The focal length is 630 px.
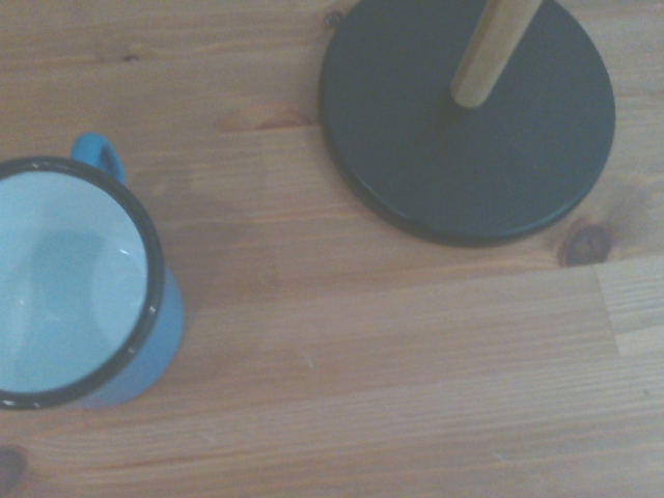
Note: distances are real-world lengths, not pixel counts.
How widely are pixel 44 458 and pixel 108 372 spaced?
10.0cm

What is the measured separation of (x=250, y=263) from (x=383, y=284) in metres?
0.068

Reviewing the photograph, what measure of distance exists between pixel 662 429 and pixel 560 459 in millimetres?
54

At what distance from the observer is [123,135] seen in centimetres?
32.8

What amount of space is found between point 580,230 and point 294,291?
5.99 inches

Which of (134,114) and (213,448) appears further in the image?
(134,114)

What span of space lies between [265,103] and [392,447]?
7.38 inches

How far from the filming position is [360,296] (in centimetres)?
31.3

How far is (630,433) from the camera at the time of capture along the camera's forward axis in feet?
1.001

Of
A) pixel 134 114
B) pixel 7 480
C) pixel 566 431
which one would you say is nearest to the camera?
pixel 7 480

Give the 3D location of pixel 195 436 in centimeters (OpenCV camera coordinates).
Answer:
(-6.3, 8.7, 29.2)

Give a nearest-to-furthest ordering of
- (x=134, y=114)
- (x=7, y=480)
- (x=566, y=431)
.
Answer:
(x=7, y=480), (x=566, y=431), (x=134, y=114)

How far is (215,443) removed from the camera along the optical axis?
0.292 metres

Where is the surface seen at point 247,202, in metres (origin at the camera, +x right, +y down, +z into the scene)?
(-0.044, -0.024, 0.322)

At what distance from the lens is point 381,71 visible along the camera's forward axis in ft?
1.076

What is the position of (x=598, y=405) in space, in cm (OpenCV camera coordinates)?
(12.8, 7.6, 30.7)

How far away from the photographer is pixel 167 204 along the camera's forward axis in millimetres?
320

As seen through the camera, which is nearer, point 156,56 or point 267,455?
point 267,455

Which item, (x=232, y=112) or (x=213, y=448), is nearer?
(x=213, y=448)

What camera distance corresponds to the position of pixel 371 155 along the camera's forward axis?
1.037ft

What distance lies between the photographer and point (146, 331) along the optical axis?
223mm

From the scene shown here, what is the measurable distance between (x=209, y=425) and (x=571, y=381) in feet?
0.576

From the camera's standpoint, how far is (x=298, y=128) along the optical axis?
33.4 centimetres
